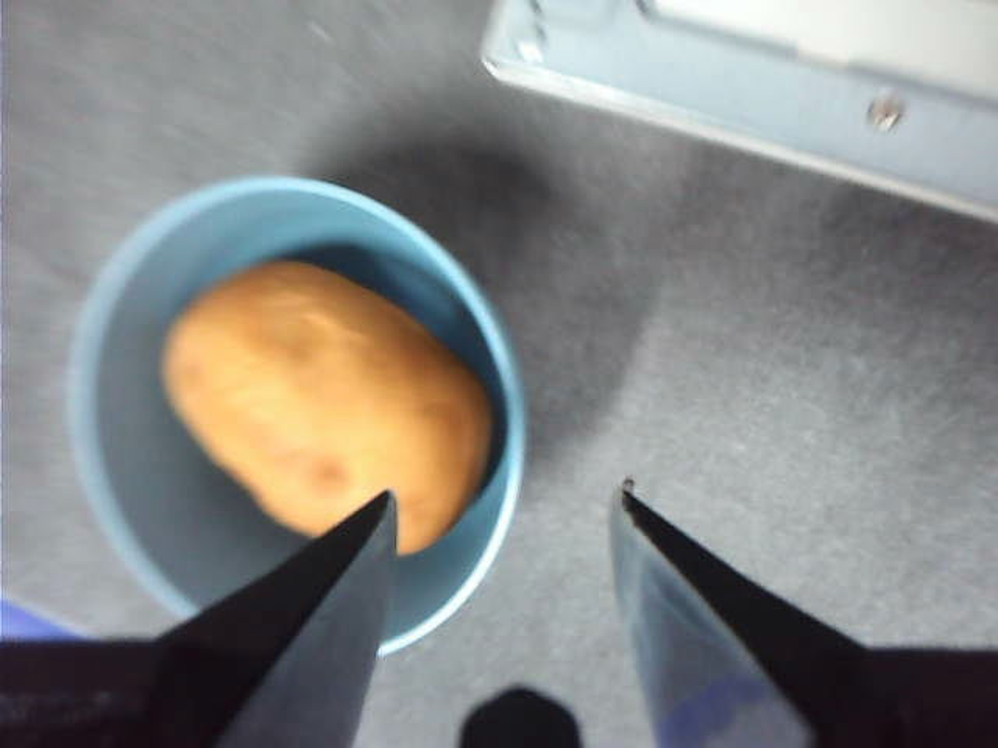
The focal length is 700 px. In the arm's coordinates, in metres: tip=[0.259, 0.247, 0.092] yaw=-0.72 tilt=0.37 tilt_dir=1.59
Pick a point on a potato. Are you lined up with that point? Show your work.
Potato: pixel (326, 407)
Spot straight below the gripper: (577, 433)
Offset right in the picture ~ -0.052 m
Offset up in the picture ~ 0.013 m
Picture right, in the arm's axes = (cos(yaw), sin(yaw)) = (cos(-0.72), sin(-0.72)) = (0.752, -0.659)
Picture up, in the arm's axes = (-sin(yaw), cos(yaw)) = (0.659, 0.752)
Move = offset right * picture right + offset up * picture up = -0.052 * (0.752, -0.659) + 0.013 * (0.659, 0.752) = (-0.031, 0.044) m
Goal = tip + move = (0.259, 0.247) + (-0.031, 0.044) = (0.228, 0.291) m
Distance to move = sqrt((-0.031)**2 + 0.044**2) = 0.054 m
Lined up (within 0.02 m)? 0.054 >= 0.02, so no
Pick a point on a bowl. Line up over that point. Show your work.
Bowl: pixel (133, 312)
Spot straight below the gripper: (577, 433)
Offset right in the picture ~ -0.110 m
Offset up in the picture ~ 0.034 m
Picture right, in the arm's axes = (cos(yaw), sin(yaw)) = (cos(-0.72), sin(-0.72)) = (0.752, -0.659)
Picture up, in the arm's axes = (-sin(yaw), cos(yaw)) = (0.659, 0.752)
Move = offset right * picture right + offset up * picture up = -0.110 * (0.752, -0.659) + 0.034 * (0.659, 0.752) = (-0.060, 0.098) m
Goal = tip + move = (0.259, 0.247) + (-0.060, 0.098) = (0.199, 0.345) m
Distance to move = sqrt((-0.060)**2 + 0.098**2) = 0.115 m
Lined up before the move (within 0.02 m)? 0.115 >= 0.02, so no
